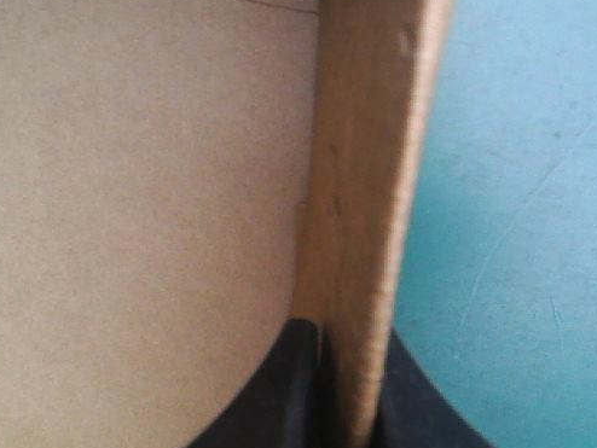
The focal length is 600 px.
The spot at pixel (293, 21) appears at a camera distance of 0.173 metres.
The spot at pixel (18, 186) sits 0.192 metres from the camera.
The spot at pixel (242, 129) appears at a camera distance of 0.181 metres.
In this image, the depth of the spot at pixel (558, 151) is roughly 0.178 metres.
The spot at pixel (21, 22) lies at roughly 0.181 metres from the camera.
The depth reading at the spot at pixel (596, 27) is 0.169 metres.
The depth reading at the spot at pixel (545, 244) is 0.184 metres.
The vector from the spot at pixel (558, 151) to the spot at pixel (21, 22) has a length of 0.165 metres.
